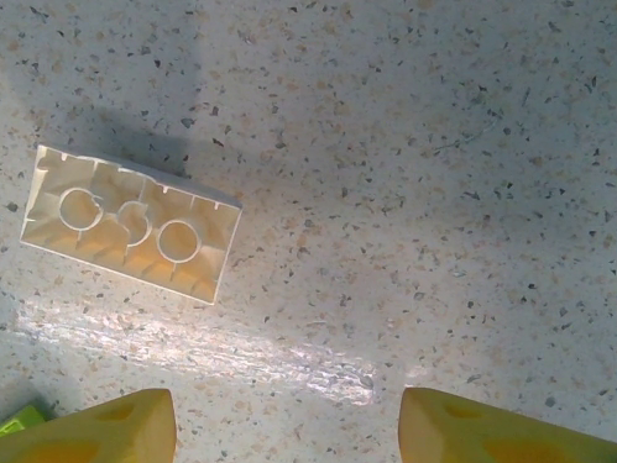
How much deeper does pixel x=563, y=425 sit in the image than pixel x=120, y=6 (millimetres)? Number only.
26

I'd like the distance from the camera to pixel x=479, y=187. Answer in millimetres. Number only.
162

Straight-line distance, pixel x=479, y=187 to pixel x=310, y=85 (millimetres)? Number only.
64

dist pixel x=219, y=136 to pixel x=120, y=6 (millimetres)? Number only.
52

